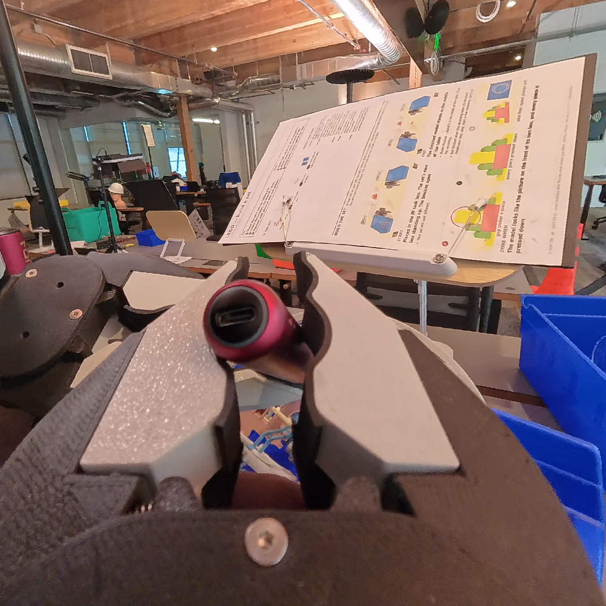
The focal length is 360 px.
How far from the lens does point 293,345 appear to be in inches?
3.83

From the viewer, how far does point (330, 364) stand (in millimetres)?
85

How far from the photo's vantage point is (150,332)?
89 mm

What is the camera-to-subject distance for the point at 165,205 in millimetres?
2179

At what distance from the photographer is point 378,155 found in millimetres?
498

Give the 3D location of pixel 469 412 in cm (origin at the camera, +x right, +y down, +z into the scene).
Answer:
(3.3, 2.2, 7.7)

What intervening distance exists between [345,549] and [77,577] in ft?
0.115

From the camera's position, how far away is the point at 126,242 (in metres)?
3.002

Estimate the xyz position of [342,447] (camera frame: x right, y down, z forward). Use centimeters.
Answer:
(0.7, 2.7, 7.0)

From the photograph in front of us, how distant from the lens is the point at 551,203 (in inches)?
15.20

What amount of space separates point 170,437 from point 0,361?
137mm

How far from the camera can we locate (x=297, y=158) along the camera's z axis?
57.5cm

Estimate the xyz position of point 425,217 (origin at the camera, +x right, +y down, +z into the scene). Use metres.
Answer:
(0.140, -0.101, 0.430)

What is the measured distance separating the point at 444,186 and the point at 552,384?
0.250 meters

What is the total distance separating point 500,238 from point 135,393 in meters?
0.408

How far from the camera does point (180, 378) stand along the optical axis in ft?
0.254

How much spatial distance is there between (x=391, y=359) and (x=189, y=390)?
4.7 cm
